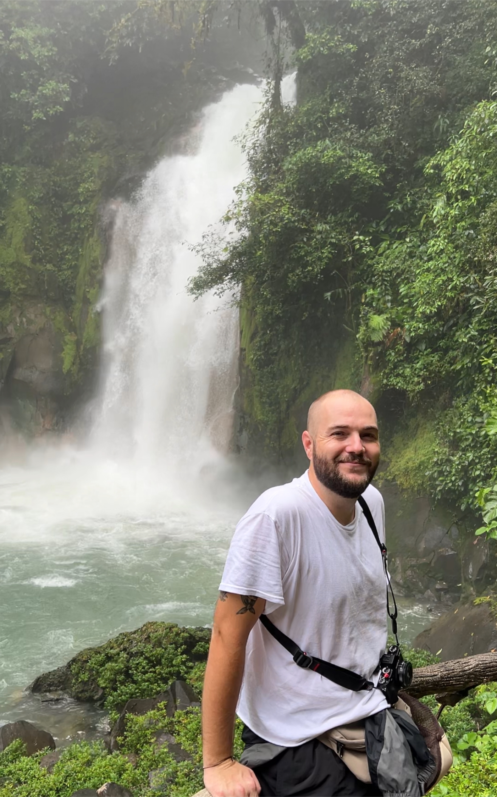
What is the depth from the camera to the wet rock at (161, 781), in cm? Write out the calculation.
Edge pixels: (148, 776), (175, 776)
True size across the view ~ 20.3 cm
Apparent size = 175 - 148 = 27 px
Focal length ~ 580 px
Depth = focal length * true size / apparent size = 580 * 20.3 / 27 = 436.1 cm
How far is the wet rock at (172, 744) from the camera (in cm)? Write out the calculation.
Edge pixels: (155, 733), (190, 759)
True size across the view ~ 35.9 cm
Apparent size = sqrt((190 - 155)**2 + (759 - 733)**2) = 44 px
Depth = focal length * true size / apparent size = 580 * 35.9 / 44 = 473.2 cm
